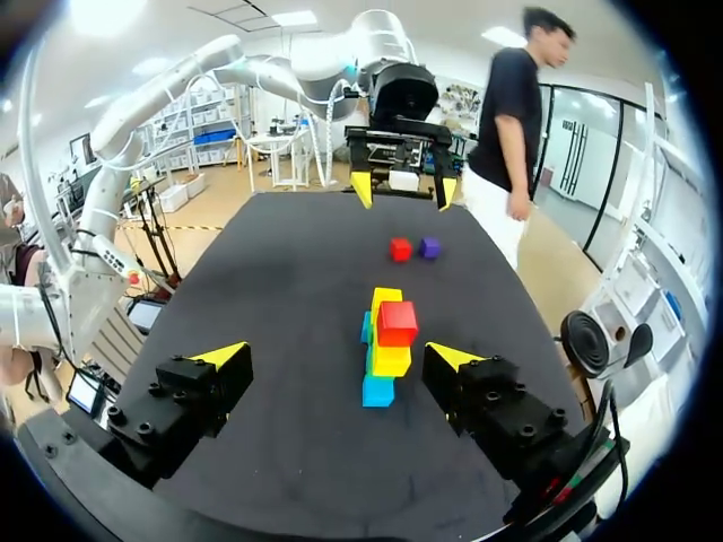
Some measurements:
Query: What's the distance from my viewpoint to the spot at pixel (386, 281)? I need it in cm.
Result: around 40.6 centimetres
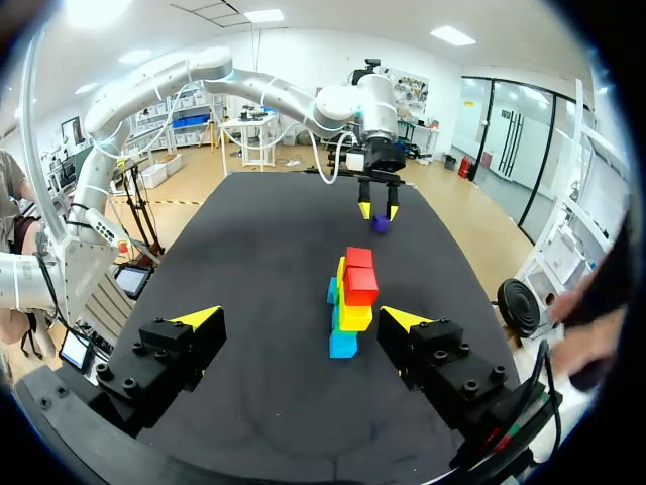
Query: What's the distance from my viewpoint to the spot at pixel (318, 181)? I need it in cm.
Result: around 67.5 centimetres
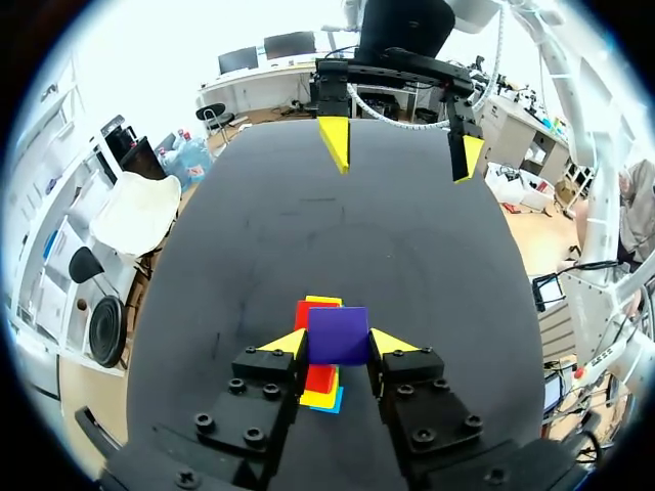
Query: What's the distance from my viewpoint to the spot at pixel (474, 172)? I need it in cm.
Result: around 43.1 centimetres
